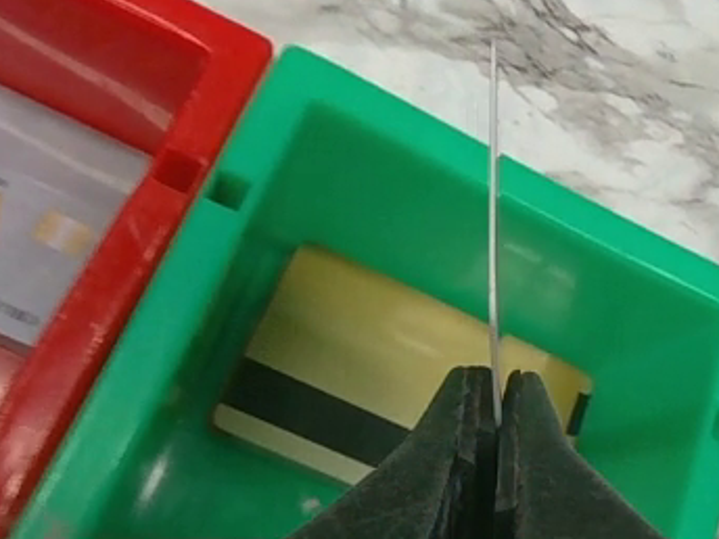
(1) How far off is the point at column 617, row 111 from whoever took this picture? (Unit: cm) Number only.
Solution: 29.4
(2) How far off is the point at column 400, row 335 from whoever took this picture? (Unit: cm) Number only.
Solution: 24.2
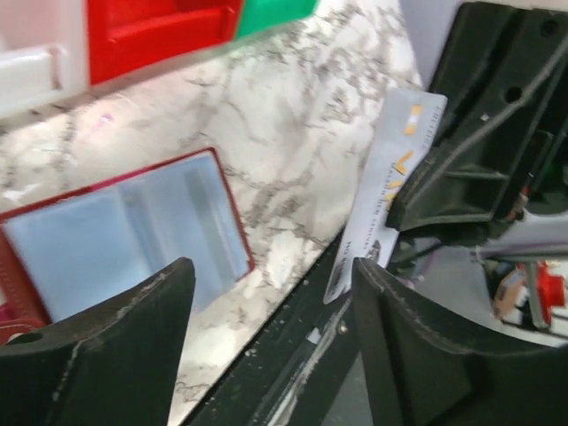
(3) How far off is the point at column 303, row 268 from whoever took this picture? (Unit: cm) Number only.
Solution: 36.9
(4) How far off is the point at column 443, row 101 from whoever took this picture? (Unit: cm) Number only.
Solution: 15.6
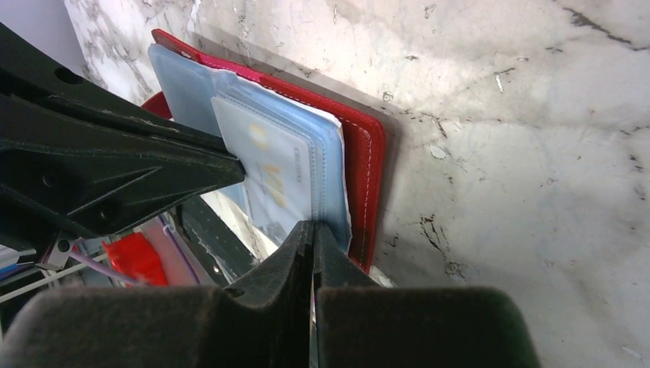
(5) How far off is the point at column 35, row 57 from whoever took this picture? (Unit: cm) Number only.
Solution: 13.1
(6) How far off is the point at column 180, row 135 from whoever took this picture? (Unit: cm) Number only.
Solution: 15.2
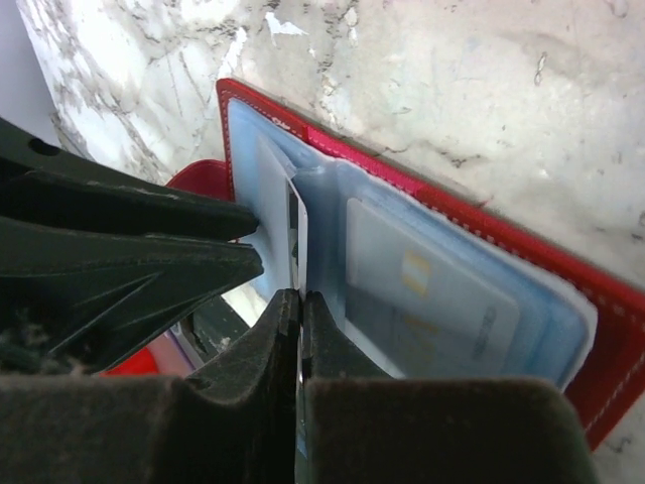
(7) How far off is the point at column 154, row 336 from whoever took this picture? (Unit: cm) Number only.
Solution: 17.1
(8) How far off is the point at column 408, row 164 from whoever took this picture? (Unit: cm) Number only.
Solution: 11.3
